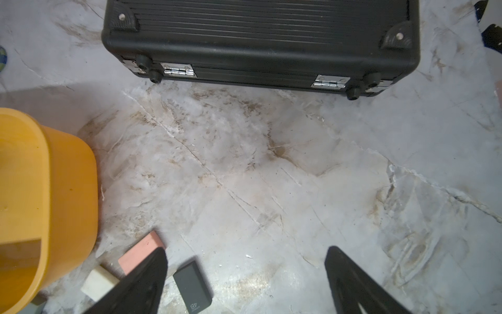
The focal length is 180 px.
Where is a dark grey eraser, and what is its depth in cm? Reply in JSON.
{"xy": [193, 286], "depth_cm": 18.8}
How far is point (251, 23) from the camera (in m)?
0.160
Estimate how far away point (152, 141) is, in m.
0.215
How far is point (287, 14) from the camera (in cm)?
16.1
